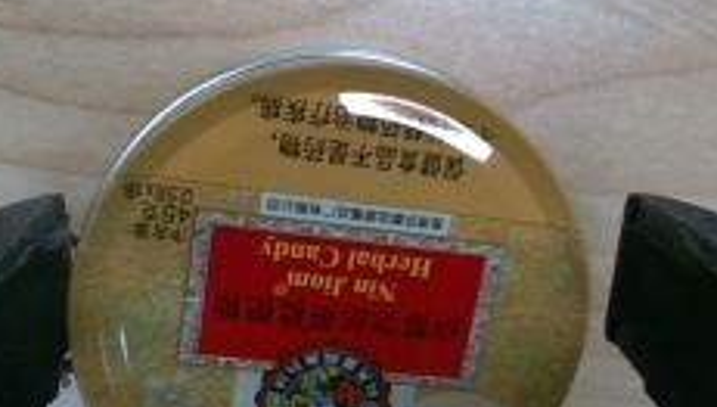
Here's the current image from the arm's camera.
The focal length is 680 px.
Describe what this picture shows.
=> A round gold tin of Nin Jiom Herbal Candy, seen upside down, lies on a pale wood-grain surface between two black gripper fingers.
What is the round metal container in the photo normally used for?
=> Holding candy
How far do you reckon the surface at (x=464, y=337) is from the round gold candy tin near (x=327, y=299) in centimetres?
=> 2.0 centimeters.
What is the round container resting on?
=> The round container is on a light wood-grain surface.
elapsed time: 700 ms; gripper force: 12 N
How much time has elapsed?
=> 700 ms
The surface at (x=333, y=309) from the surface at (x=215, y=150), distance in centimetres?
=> 2.7 centimeters.
